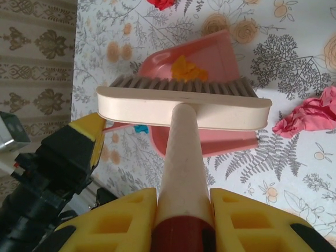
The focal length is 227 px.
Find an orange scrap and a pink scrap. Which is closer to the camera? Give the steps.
Orange scrap: at (186, 68), depth ≈ 28.5 cm
Pink scrap: at (322, 110), depth ≈ 21.2 cm
Comparison: 21.2 < 28.5
Answer: pink scrap
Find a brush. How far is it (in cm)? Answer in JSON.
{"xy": [183, 107], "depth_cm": 17.5}
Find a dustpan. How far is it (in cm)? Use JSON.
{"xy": [218, 49], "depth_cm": 28.1}
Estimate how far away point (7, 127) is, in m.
0.24
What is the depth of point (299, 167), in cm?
24.0
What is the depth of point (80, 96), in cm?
51.0
